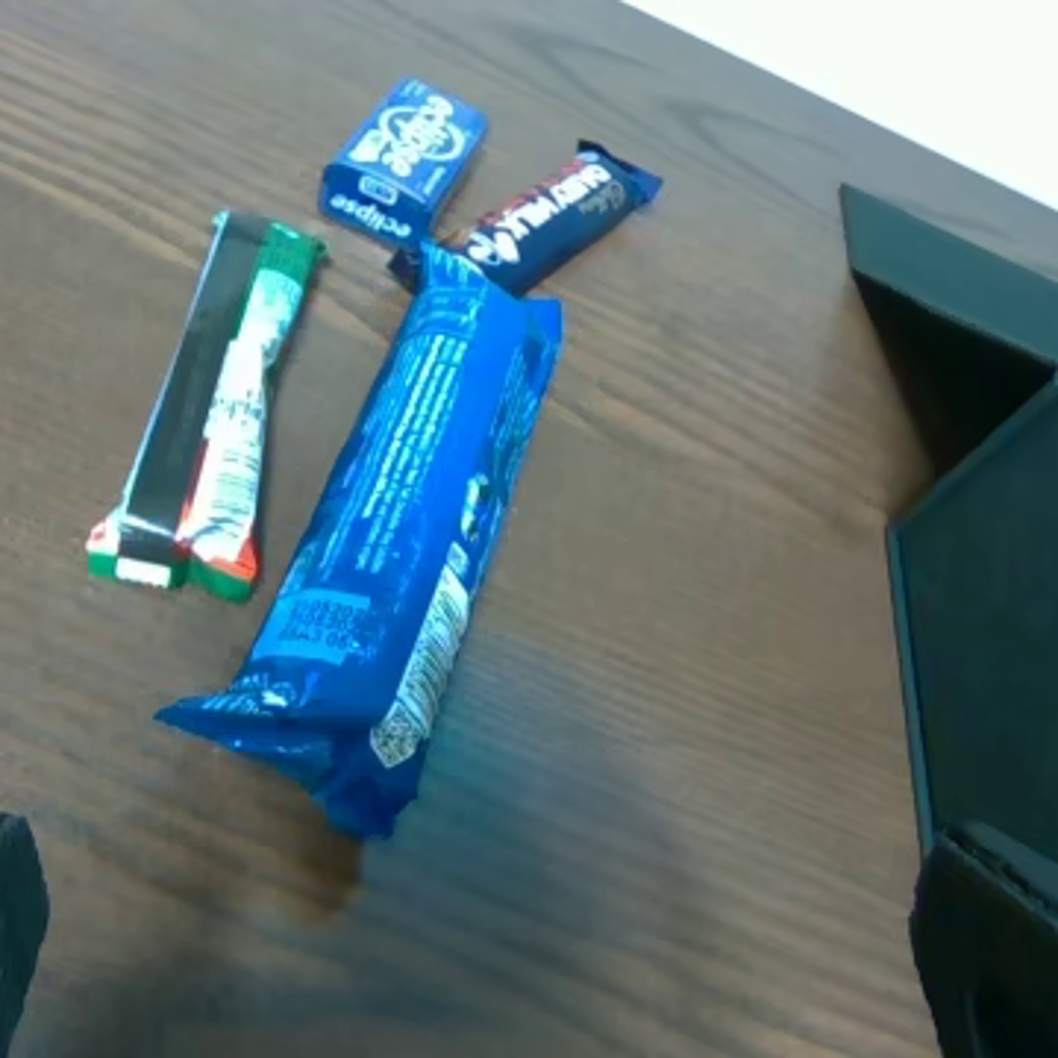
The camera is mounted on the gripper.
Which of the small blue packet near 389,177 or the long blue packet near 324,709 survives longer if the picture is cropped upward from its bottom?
The small blue packet.
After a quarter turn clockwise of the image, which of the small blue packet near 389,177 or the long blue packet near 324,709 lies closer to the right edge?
The small blue packet.
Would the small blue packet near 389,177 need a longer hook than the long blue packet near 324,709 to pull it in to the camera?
Yes.
